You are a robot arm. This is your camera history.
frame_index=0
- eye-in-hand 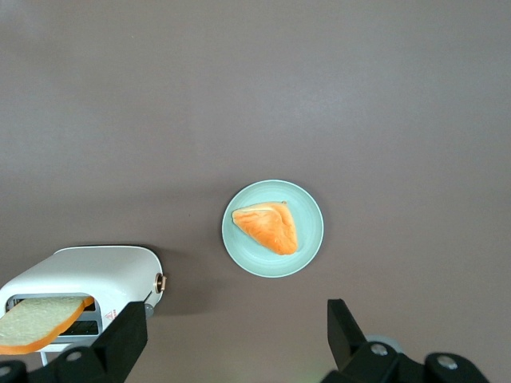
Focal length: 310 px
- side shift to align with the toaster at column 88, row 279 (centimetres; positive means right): -26
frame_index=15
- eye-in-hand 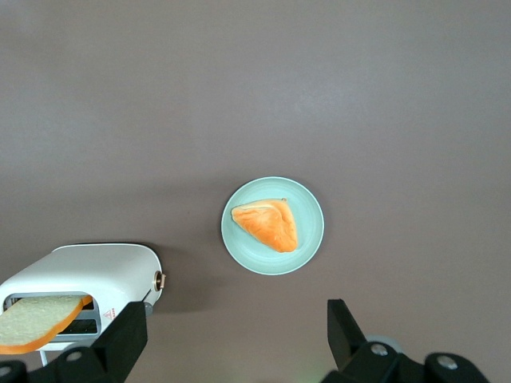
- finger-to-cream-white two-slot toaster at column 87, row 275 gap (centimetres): 43
